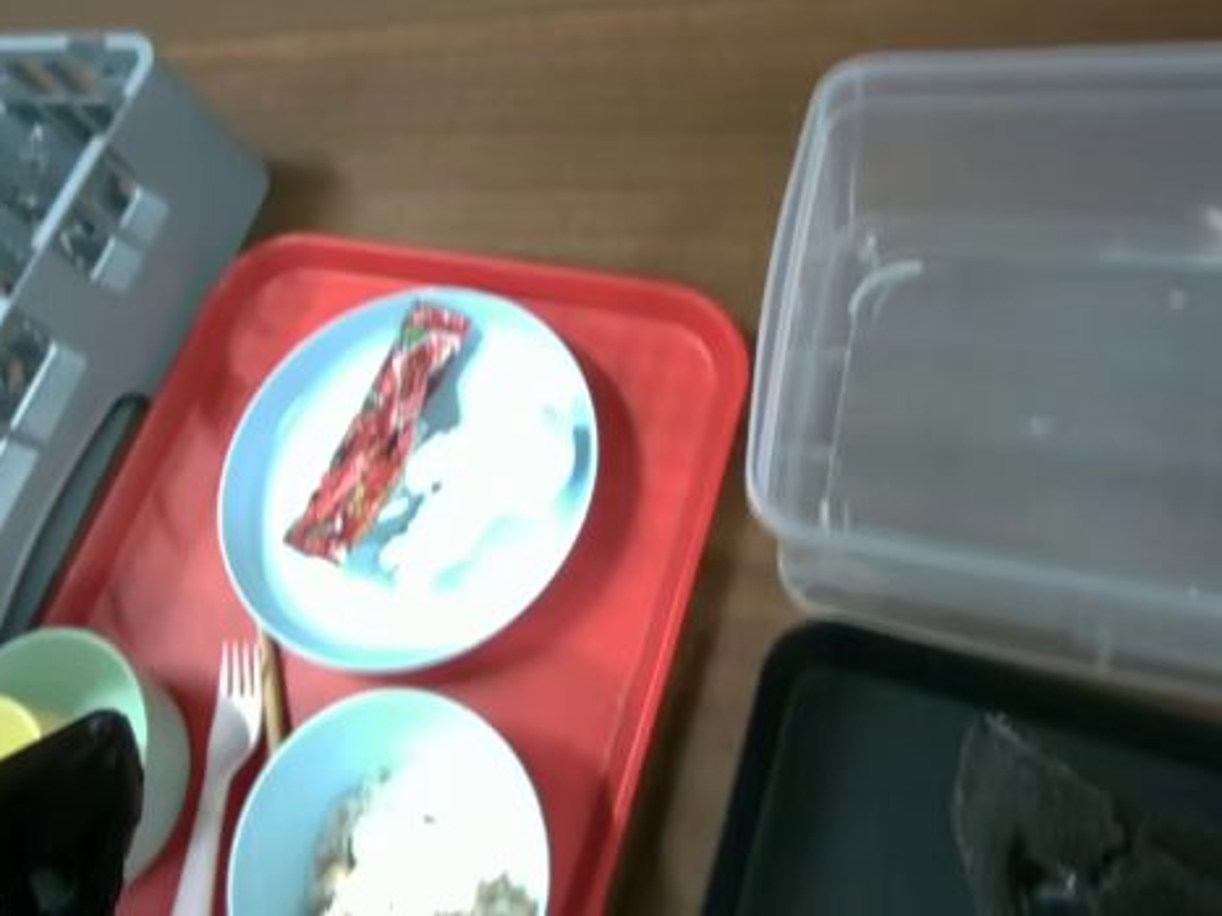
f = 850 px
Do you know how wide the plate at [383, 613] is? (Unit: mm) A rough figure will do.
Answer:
It's about 183 millimeters across.
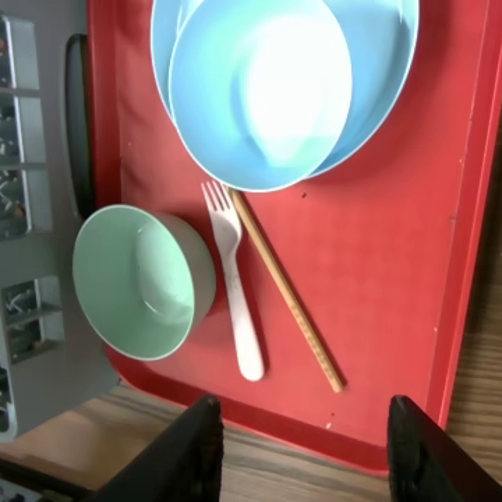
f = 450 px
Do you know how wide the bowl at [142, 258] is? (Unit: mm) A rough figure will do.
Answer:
It's about 115 millimeters across.
